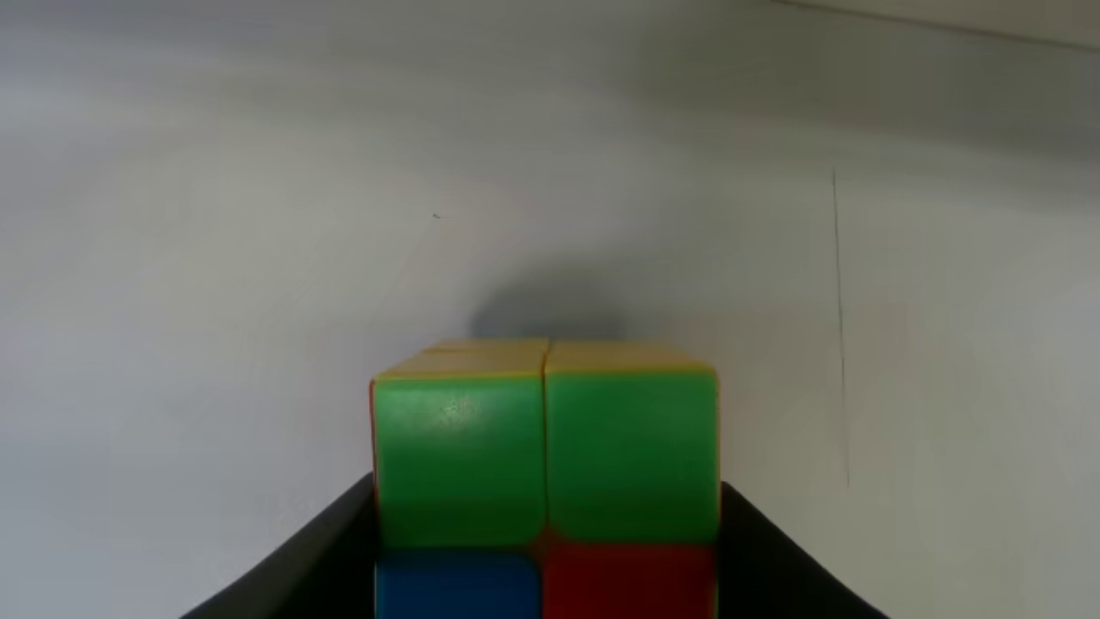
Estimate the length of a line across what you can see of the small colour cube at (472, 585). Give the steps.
Real span: about 2.5 cm
Endpoints: (377, 585), (538, 585)
Span in pixels = 538 - 377 = 161 px
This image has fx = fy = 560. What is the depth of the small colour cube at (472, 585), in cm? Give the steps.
Depth = focal length * real span / span in pixels = 560 * 2.5 / 161 = 8.7 cm
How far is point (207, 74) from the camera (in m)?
0.166
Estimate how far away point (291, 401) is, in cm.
15.0
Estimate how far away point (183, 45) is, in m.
0.166
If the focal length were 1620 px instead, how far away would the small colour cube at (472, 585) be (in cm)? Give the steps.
Depth = focal length * real span / span in pixels = 1620 * 2.5 / 161 = 25.2 cm
